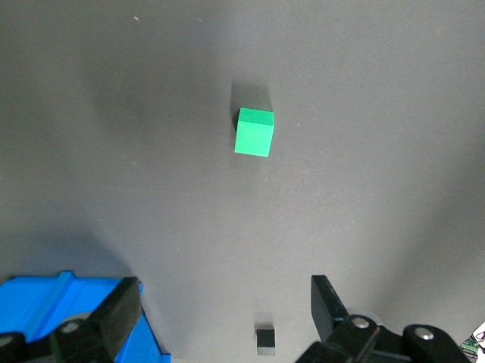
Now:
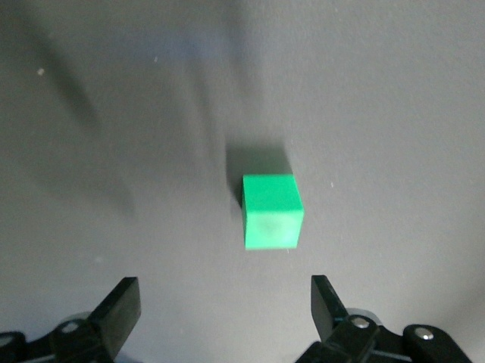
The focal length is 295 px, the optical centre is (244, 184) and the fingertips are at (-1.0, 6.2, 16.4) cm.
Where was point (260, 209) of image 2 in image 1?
[246, 122]
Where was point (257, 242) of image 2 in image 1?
[242, 148]
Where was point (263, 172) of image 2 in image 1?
[253, 107]
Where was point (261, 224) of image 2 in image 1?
[245, 133]
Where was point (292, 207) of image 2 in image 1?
[267, 123]
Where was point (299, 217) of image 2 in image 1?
[270, 131]
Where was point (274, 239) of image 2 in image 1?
[253, 148]
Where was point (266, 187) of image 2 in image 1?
[253, 113]
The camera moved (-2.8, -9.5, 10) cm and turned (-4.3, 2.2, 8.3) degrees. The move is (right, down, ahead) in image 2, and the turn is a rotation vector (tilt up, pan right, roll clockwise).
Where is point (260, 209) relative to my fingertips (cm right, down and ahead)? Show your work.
In image 1: (246, 122)
Lens distortion: small
With the camera's turn undone = (246, 122) rotated by (4.3, -2.2, -8.3) degrees = (224, 100)
Parallax in y = 100 - 209 = -109 px
Pixels from centre = 100 - 184 = -84 px
Depth = (focal length * move down - pixels from centre * move ahead) / parallax = (295 * (-9.5) - (-84) * 10) / (-109) = (-2802.5 - (-840)) / (-109) = -1962.5 / (-109) = 18.0 cm
Right of the camera = (x - centre x) * depth / focal length = (260 - 244) * 18.0 / 295 = 1.0 cm
Down from the camera = (y - centre y) * depth / focal length = (209 - 184) * 18.0 / 295 = 1.5 cm
Offset = (right, down, depth) - fingertips = (1.0, 1.5, 18.0) - (-1.0, 6.2, 16.4) = (2.0, -4.7, 1.6) cm
Would closing now pinch that exact spot? no
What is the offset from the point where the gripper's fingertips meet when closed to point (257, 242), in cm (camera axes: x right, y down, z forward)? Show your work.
In image 1: (242, 148)
Lens distortion: small
With the camera's turn undone = (242, 148) rotated by (4.3, -2.2, -8.3) degrees = (224, 127)
Parallax in y = 127 - 242 = -115 px
Pixels from centre = 127 - 184 = -57 px
Depth = (focal length * move down - pixels from centre * move ahead) / parallax = (295 * (-9.5) - (-57) * 10) / (-115) = (-2802.5 - (-570)) / (-115) = -2232.5 / (-115) = 19.4 cm
Right of the camera = (x - centre x) * depth / focal length = (257 - 244) * 19.4 / 295 = 0.9 cm
Down from the camera = (y - centre y) * depth / focal length = (242 - 184) * 19.4 / 295 = 3.8 cm
Offset = (right, down, depth) - fingertips = (0.9, 3.8, 19.4) - (-1.0, 6.2, 16.4) = (1.9, -2.4, 3.0) cm
Would closing now pinch that exact spot? no
